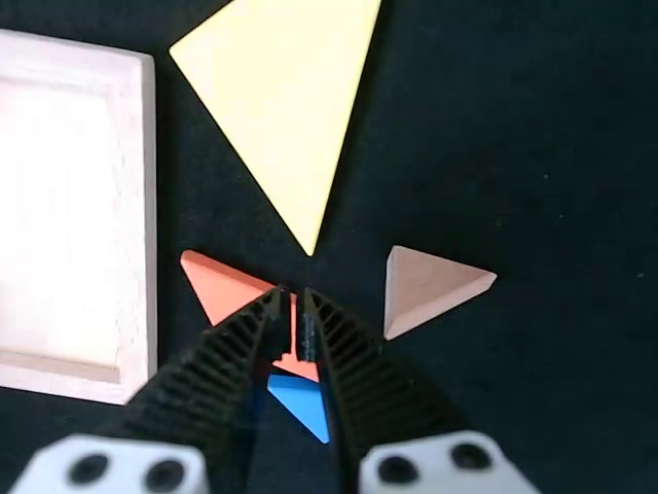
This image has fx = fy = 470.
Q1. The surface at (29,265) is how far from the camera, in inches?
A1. Around 6.0 inches.

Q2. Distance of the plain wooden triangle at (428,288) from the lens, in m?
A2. Around 0.141 meters.

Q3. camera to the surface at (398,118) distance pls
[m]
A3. Around 0.129 meters.

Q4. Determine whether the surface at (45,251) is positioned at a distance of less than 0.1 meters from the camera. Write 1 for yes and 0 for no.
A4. 0

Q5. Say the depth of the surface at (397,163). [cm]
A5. Around 13.5 centimeters.

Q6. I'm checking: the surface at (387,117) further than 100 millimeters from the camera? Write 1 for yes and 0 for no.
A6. 1

